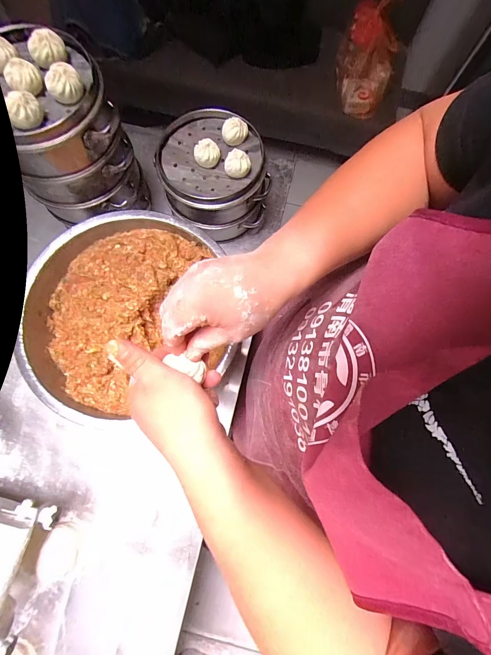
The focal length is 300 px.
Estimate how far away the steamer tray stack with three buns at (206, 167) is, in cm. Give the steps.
Edges: (220, 108), (220, 243)
Actual span ~ 25.8 cm
Span in the image = 243 - 108 = 135 px
Distance = focal length * actual span / span in the image = 300 * 25.8 / 135 = 57.3 cm
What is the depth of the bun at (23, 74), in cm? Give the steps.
Edges: (3, 76), (41, 76)
Actual span ~ 5.0 cm
Span in the image = 41 - 3 = 38 px
Distance = focal length * actual span / span in the image = 300 * 5.0 / 38 = 39.5 cm
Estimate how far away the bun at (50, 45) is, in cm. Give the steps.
Edges: (33, 30), (48, 68)
Actual span ~ 5.6 cm
Span in the image = sqrt((48 - 33)**2 + (68 - 30)**2) = 41 px
Distance = focal length * actual span / span in the image = 300 * 5.6 / 41 = 41.0 cm
